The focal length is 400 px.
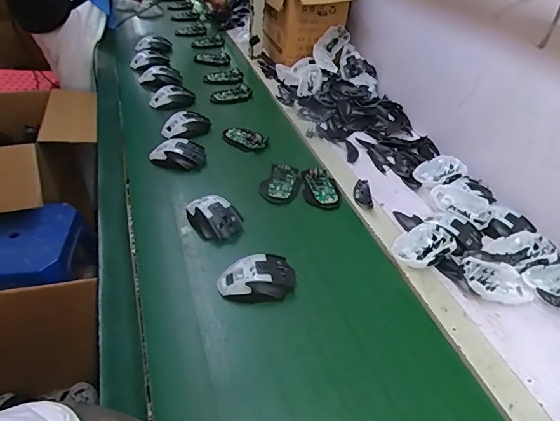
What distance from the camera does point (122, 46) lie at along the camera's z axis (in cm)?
133.2

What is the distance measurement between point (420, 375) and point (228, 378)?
0.251 m

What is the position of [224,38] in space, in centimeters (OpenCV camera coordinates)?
(-19.9, -61.4, 144.2)

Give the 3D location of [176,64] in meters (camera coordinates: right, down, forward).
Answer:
(-0.326, -0.457, 1.265)

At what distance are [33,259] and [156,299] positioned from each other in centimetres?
64.2

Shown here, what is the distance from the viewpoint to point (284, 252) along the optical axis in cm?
67.1

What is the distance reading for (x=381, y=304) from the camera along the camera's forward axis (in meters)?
0.617

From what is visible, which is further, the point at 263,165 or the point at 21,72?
the point at 21,72

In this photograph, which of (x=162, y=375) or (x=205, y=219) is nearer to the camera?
(x=162, y=375)

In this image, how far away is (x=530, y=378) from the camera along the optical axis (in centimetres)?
53.6

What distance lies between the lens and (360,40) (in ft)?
3.986

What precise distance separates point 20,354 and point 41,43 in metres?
1.143

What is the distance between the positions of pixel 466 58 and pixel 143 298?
31.47 inches

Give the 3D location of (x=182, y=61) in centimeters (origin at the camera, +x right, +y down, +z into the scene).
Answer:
(-31.5, -48.1, 130.1)

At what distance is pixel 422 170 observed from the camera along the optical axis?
0.870 m

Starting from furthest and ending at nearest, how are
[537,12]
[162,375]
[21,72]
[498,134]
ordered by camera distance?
[21,72]
[498,134]
[537,12]
[162,375]

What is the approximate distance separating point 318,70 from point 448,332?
81.0 cm

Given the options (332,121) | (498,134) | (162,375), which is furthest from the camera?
(332,121)

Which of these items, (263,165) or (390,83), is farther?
(390,83)

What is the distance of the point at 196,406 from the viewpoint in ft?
1.590

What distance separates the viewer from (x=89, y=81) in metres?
1.356

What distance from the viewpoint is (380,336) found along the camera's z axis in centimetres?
57.1

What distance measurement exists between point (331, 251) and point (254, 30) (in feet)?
2.873
